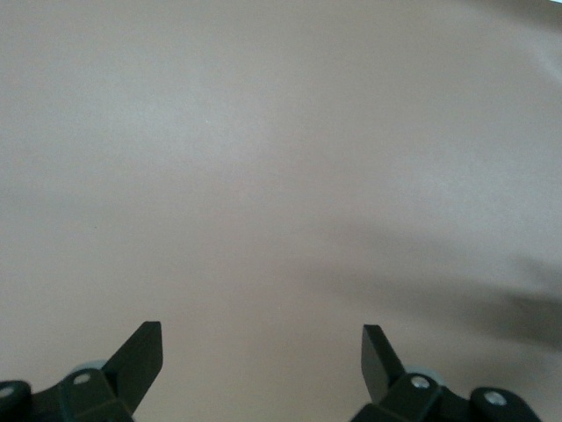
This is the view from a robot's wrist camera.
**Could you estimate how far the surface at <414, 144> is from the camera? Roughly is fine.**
I'd say 58 centimetres.

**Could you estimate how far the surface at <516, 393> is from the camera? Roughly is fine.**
I'd say 62 centimetres.

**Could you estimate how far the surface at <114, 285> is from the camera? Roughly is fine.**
I'd say 61 centimetres.

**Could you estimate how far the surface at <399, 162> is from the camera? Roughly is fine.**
I'd say 58 centimetres.

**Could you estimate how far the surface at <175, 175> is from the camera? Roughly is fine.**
I'd say 59 centimetres.

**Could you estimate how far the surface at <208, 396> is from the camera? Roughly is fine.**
I'd say 63 centimetres.

